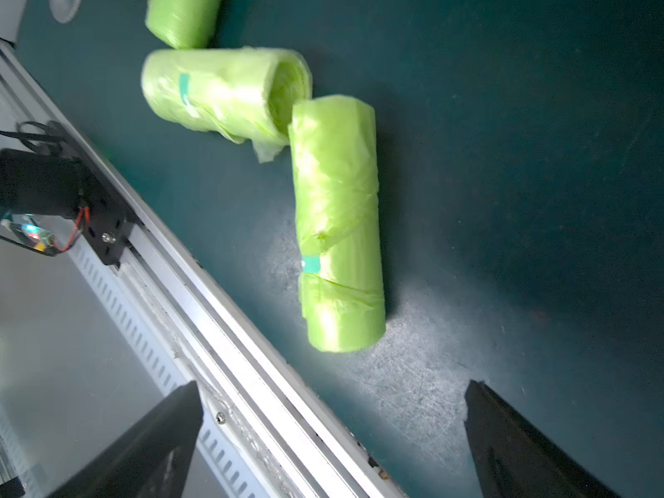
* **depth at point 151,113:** 29.4 cm.
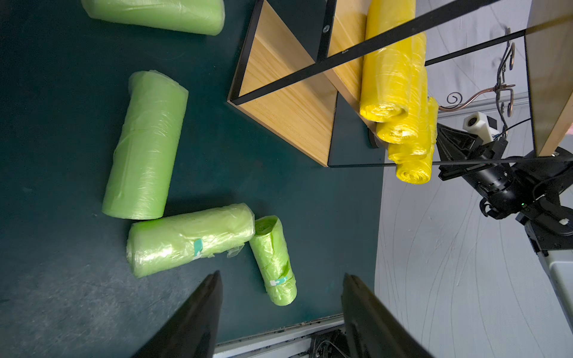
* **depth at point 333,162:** 52.6 cm.
